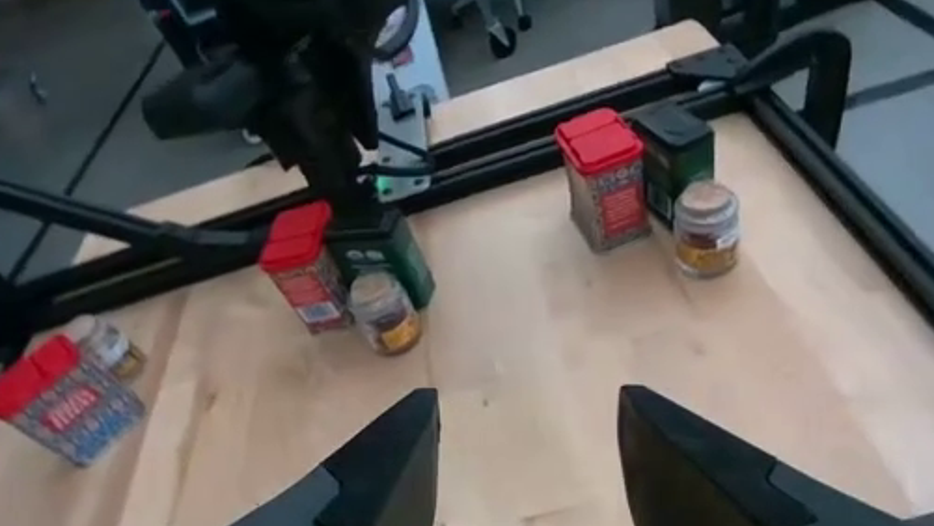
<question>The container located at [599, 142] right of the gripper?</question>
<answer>yes</answer>
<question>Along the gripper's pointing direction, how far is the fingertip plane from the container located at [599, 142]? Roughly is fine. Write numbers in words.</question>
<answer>thirteen inches</answer>
